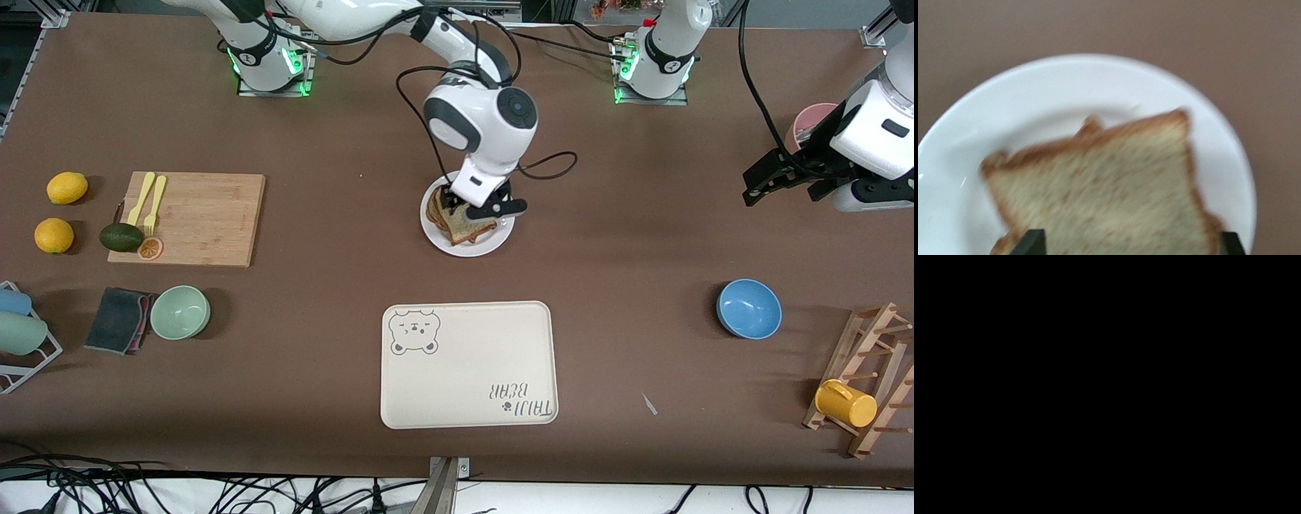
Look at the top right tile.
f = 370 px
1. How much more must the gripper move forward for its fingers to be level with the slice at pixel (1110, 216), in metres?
0.041 metres
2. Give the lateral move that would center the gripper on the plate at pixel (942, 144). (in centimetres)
11.7 centimetres to the left
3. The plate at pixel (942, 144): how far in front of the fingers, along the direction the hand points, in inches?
2.3 inches
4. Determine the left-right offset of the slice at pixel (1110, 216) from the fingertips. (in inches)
0.6 inches to the left
